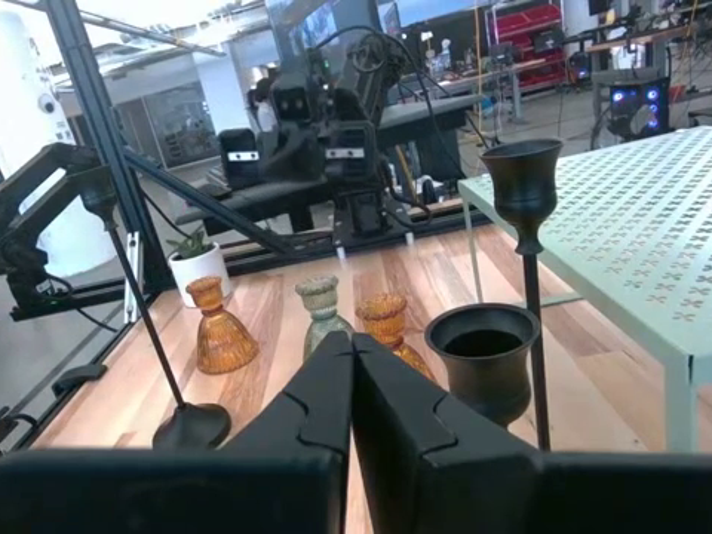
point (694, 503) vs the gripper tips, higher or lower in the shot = lower
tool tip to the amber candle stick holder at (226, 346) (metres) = 0.403
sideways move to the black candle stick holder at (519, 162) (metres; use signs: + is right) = 0.069
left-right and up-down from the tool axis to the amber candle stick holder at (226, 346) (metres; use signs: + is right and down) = (-0.092, 0.192)
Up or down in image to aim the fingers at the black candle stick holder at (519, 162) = up
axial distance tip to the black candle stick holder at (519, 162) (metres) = 0.087
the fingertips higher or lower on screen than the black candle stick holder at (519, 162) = lower
